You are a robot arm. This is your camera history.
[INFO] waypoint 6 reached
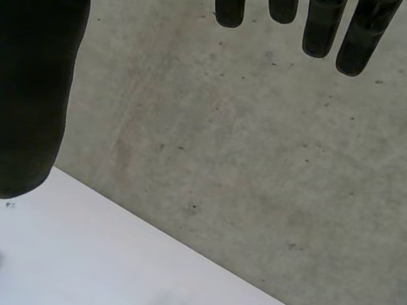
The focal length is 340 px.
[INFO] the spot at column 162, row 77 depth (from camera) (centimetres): 67.7
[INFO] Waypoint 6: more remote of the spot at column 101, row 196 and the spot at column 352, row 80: spot at column 101, row 196
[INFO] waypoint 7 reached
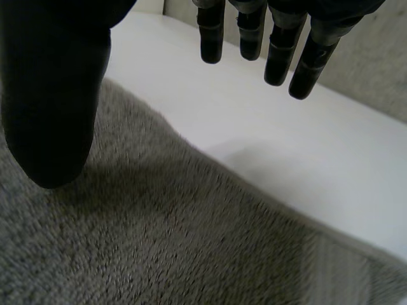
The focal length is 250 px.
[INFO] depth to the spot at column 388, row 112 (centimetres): 49.5
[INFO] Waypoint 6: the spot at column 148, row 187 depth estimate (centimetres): 70.2
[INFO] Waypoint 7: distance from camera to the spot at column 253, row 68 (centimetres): 58.3
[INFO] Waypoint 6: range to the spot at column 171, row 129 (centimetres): 68.1
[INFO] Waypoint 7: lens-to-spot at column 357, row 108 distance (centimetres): 50.2
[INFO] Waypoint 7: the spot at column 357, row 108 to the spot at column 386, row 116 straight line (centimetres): 5.6
